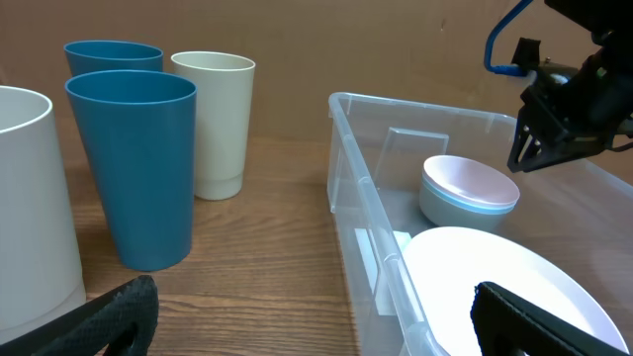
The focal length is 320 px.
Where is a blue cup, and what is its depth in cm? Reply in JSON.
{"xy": [133, 104], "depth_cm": 21.3}
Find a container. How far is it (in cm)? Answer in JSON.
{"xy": [392, 133], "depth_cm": 45.8}
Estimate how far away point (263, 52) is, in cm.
53.9
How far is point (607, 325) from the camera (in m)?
0.276
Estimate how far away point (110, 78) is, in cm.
26.8
